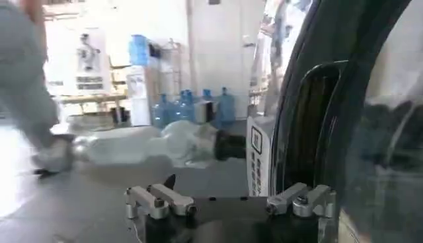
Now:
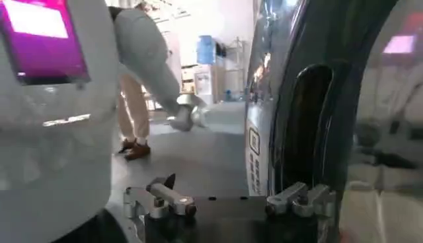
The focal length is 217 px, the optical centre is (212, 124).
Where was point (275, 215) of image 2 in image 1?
on the gripper
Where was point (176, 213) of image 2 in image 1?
on the gripper
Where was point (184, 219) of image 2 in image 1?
on the gripper
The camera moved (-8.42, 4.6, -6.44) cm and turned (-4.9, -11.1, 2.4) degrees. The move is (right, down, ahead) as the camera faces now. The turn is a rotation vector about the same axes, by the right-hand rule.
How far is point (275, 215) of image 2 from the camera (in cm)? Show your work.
In image 1: it moves with the camera, so can't triangulate
Estimated depth: about 12.5 cm
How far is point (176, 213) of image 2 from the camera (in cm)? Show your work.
In image 1: it moves with the camera, so can't triangulate
Estimated depth: about 13.1 cm
